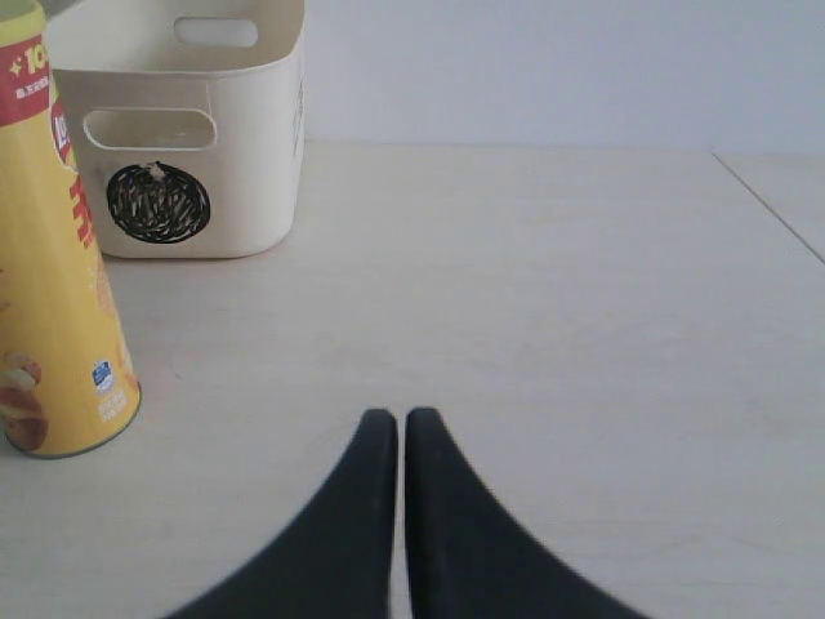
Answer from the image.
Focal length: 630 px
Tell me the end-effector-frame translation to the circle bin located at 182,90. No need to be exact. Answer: left: 135 millimetres; up: 45 millimetres; forward: 305 millimetres
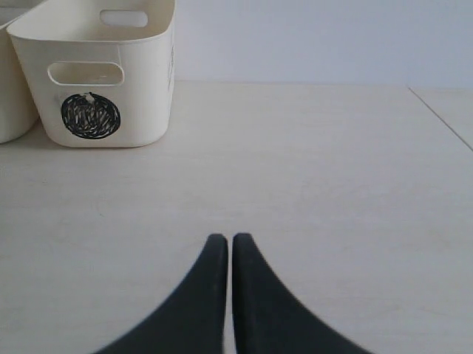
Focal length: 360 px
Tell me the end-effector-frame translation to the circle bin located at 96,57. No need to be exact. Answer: left: 144 millimetres; up: 40 millimetres; forward: 307 millimetres
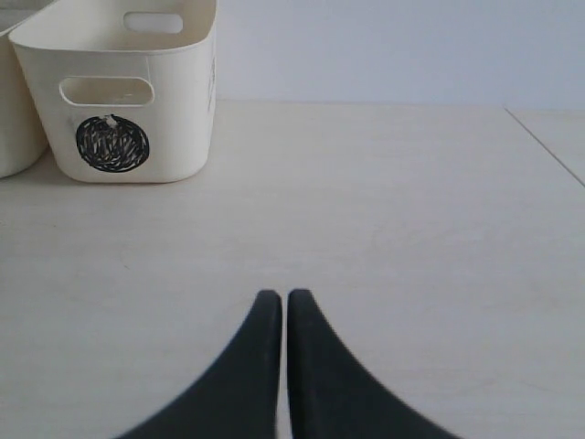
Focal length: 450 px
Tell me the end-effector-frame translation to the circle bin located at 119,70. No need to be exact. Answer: left: 145 millimetres; up: 40 millimetres; forward: 307 millimetres
